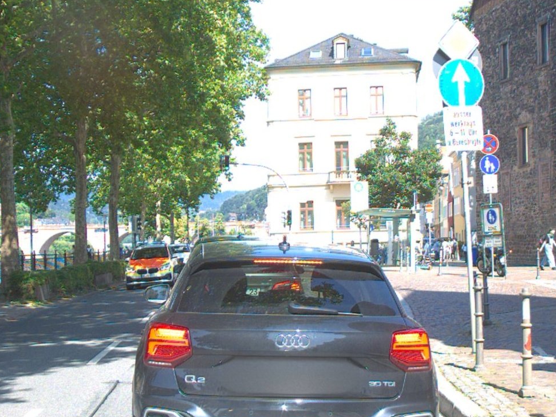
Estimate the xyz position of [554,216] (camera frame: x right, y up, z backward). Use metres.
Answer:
(13.56, -0.38, -45.65)

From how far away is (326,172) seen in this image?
69099 mm

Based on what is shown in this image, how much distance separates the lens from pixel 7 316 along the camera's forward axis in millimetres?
21056

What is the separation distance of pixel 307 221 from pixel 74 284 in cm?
3836

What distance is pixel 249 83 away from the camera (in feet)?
129

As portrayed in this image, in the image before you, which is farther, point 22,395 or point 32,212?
point 32,212

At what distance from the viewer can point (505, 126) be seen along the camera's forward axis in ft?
170

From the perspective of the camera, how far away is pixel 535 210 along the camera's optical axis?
4777cm

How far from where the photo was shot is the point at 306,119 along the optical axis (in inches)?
2729

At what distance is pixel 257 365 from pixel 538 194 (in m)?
44.7

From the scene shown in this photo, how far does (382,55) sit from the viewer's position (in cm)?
6995

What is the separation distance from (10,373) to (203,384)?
696 centimetres

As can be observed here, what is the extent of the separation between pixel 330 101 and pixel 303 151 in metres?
4.11

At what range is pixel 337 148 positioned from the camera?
69285mm

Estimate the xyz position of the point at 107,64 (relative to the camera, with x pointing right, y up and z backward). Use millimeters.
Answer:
(-6452, 5206, -35216)

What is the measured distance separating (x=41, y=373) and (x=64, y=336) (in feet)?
15.7

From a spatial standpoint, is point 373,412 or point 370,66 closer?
point 373,412

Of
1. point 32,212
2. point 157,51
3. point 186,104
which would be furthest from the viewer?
point 32,212

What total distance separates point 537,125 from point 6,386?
41.1 m

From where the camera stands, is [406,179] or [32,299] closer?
[32,299]

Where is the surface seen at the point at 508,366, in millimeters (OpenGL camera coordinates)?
(2418, -1580, -9708)

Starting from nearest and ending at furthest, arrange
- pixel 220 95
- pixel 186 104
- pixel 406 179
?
pixel 186 104 < pixel 220 95 < pixel 406 179

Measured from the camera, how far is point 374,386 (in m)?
4.93
